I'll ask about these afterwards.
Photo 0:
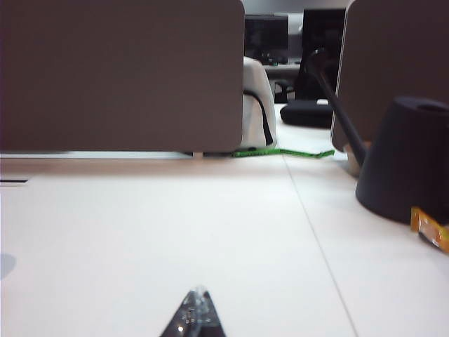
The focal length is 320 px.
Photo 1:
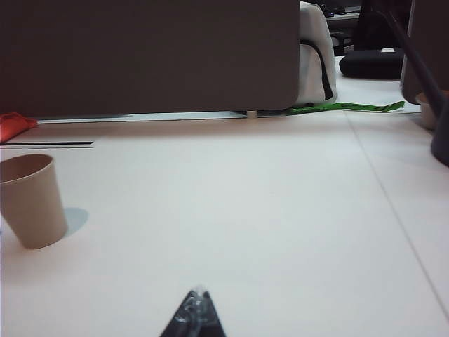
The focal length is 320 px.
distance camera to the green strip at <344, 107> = 70.9 centimetres.
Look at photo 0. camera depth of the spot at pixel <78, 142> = 71.2 centimetres.
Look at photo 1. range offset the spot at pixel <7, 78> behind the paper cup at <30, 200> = 40.0 centimetres.
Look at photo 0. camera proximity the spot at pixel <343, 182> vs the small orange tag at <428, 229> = The small orange tag at <428, 229>.
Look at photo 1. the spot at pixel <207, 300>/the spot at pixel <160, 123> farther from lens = The spot at pixel <160, 123>.
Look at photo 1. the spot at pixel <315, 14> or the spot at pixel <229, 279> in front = The spot at pixel <229, 279>.
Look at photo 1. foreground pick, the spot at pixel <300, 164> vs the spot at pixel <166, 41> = The spot at pixel <300, 164>.
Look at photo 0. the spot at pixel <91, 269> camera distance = 38.2 centimetres.
